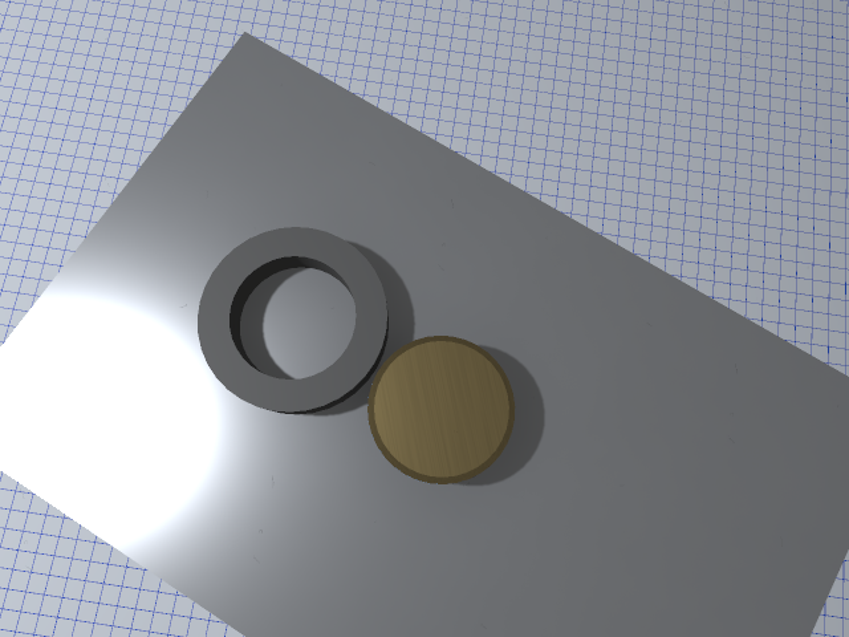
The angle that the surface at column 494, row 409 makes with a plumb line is 90 deg.
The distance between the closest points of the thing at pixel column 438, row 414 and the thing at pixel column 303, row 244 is 5 millimetres.
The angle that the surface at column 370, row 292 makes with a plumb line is 90 deg.
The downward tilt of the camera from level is 78 deg.
